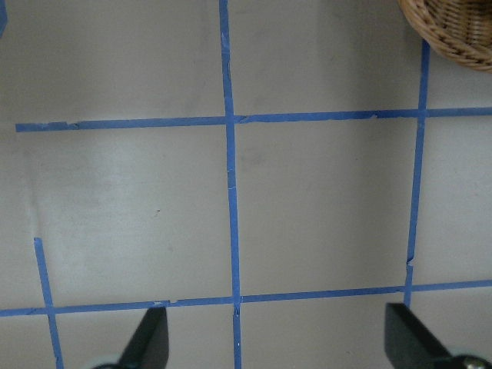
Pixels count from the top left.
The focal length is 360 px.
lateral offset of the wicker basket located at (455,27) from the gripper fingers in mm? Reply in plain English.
Looks like 225mm to the right.

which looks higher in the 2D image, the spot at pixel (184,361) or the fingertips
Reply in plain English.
In the 2D image, the fingertips appear higher than the spot at pixel (184,361).

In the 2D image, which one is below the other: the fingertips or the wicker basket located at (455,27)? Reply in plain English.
In the 2D image, the fingertips are below the wicker basket located at (455,27).

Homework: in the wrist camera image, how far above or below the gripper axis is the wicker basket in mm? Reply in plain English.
Approximately 215mm up.

